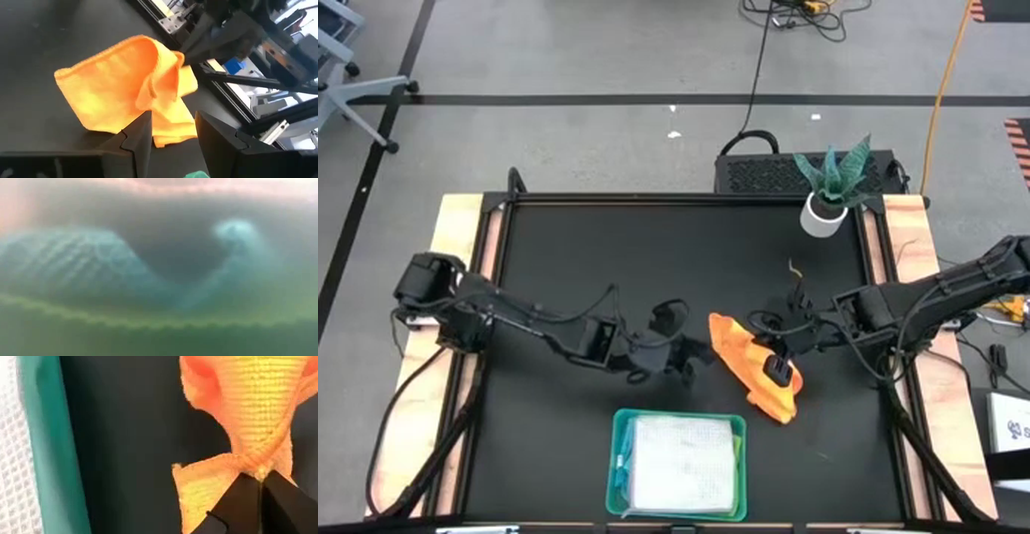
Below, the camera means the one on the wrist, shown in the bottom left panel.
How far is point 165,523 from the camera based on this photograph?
27.0 cm

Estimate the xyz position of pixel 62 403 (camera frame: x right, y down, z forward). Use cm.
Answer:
(-7.9, -3.5, 31.0)

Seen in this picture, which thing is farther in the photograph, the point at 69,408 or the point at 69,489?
the point at 69,408

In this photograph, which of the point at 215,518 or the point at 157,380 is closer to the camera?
the point at 215,518

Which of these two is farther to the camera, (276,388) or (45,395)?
(45,395)

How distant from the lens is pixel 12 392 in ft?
0.923

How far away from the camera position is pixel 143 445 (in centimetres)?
29.6

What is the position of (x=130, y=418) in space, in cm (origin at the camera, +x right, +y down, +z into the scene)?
(-2.3, -2.3, 30.8)

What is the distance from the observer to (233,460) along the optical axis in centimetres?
10.7

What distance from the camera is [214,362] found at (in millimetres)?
111

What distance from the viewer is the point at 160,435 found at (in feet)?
0.960

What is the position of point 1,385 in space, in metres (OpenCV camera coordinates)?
(-0.118, -0.046, 0.289)

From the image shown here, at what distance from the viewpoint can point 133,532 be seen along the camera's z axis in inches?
10.90

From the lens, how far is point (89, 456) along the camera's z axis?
0.309 m

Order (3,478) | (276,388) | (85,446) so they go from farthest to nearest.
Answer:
1. (85,446)
2. (3,478)
3. (276,388)

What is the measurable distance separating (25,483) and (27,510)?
0.065 ft

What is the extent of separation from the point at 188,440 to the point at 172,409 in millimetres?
32

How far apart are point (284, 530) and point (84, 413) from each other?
0.272 m

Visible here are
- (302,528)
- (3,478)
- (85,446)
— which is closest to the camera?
(302,528)

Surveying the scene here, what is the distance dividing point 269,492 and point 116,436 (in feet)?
0.759

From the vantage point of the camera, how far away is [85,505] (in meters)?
0.291

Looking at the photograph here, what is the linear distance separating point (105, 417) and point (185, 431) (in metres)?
0.075

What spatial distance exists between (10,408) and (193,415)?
13.7cm
